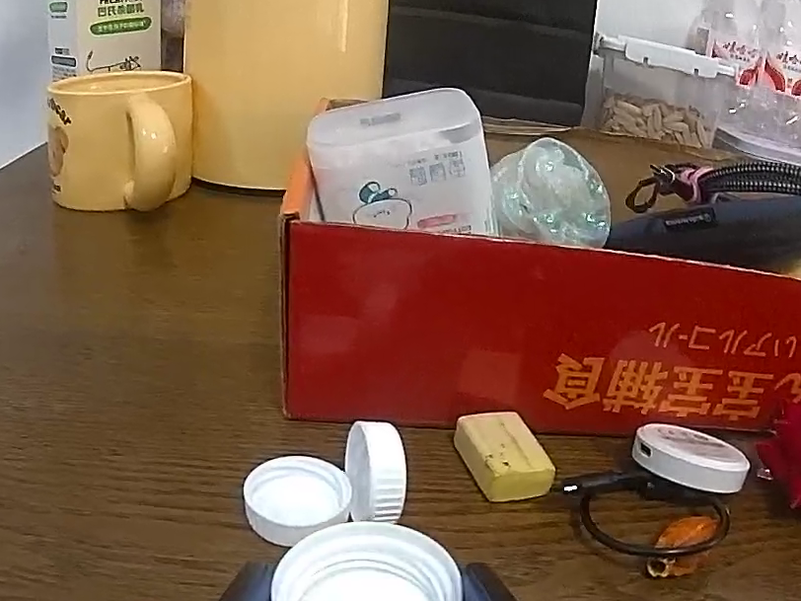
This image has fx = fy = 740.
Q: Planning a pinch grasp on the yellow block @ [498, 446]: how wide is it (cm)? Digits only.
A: 2.4
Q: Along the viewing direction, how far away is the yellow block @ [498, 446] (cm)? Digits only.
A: 22.7
